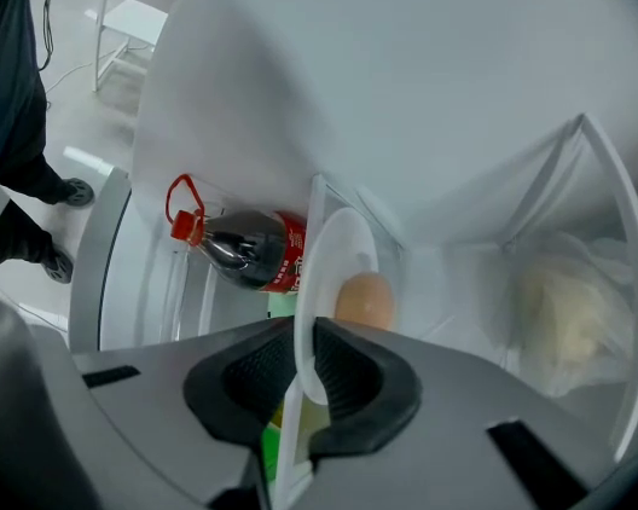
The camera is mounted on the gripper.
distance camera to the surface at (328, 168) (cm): 13.3
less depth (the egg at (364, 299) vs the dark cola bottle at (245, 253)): egg
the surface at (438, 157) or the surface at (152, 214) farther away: surface at (152, 214)
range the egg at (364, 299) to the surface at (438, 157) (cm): 11.8
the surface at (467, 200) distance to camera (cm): 14.7
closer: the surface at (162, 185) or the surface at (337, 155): surface at (337, 155)
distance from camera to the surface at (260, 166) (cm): 13.6
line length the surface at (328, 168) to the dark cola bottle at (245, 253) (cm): 11.4
